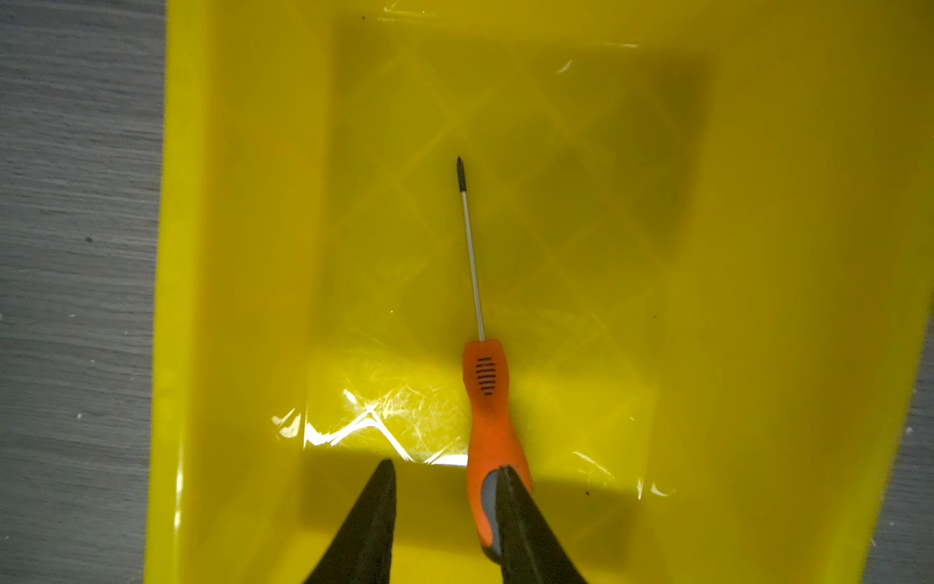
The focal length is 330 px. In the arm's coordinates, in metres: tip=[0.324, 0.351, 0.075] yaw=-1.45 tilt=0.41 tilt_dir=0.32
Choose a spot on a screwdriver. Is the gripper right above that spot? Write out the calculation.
Screwdriver: at (494, 451)
Going straight down, the gripper lands at: (456, 405)
Error right in the picture: about 0.016 m
Error up in the picture: about -0.007 m
Picture right, in the arm's axes = (cos(yaw), sin(yaw)) = (cos(-1.45), sin(-1.45)) = (0.121, -0.993)
Picture up, in the arm's axes = (-sin(yaw), cos(yaw)) = (0.993, 0.121)
Move = error right * picture right + error up * picture up = 0.016 * (0.121, -0.993) + (-0.007) * (0.993, 0.121) = (-0.005, -0.017) m
Target = tip + move = (0.324, 0.351) + (-0.005, -0.017) = (0.319, 0.334) m
Distance to move = sqrt((-0.005)^2 + (-0.017)^2) = 0.018 m
Lined up (within 0.02 m)? 0.018 < 0.02, so yes
